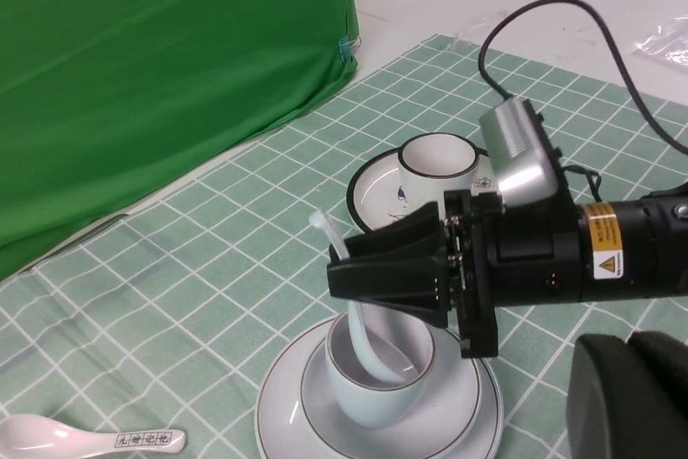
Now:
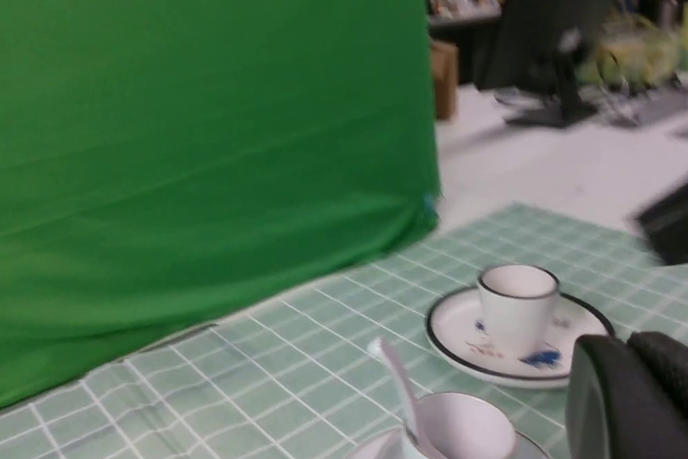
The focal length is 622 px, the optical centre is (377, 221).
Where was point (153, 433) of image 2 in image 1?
[77, 351]
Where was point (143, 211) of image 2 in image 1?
[13, 109]
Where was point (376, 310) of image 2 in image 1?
[295, 182]
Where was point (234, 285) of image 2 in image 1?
[139, 170]
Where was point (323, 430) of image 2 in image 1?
[252, 326]
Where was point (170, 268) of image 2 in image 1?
[61, 164]
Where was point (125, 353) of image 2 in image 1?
[32, 259]
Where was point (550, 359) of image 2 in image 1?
hidden
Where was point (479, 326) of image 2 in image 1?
[401, 193]
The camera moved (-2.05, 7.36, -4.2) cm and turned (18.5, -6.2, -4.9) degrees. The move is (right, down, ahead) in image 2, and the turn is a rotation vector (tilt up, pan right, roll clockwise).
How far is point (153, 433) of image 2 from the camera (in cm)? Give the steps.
Match in image 1: (77, 351)
Lens distortion: small
With the camera's turn undone = (77, 351) rotated by (-18.5, 6.2, 4.9) degrees = (107, 544)
Parallax in y = 544 − 433 = 111 px
Pixels from centre = 544 − 221 = 323 px
Depth = (focal length × move down − pixels from centre × move ahead) / parallax = (622 × 7.36 − 323 × (-4.2)) / 111 = (4577.92 − (-1356.6)) / 111 = 5934.52 / 111 = 53.5 cm
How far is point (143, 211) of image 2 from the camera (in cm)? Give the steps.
Match in image 1: (13, 109)
Lens distortion: small
With the camera's turn undone = (13, 109) rotated by (-18.5, 6.2, 4.9) degrees = (104, 286)
Parallax in y = 286 − 211 = 75 px
Pixels from centre = 286 − 221 = 65 px
Depth = (focal length × move down − pixels from centre × move ahead) / parallax = (622 × 7.36 − 65 × (-4.2)) / 75 = (4577.92 − (-273)) / 75 = 4850.92 / 75 = 64.7 cm
